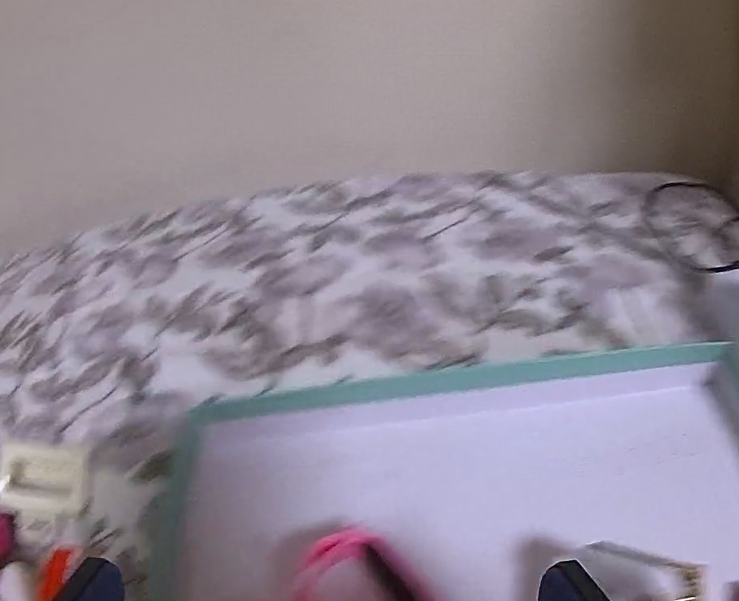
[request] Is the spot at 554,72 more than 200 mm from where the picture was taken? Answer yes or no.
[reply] Yes.
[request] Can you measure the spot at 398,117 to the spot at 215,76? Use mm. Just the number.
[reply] 180
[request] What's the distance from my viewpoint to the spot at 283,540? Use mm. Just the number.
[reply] 197
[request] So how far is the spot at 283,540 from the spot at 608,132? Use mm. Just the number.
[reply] 487
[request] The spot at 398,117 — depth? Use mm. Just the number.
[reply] 467
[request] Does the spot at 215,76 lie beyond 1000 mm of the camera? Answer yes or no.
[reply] No.
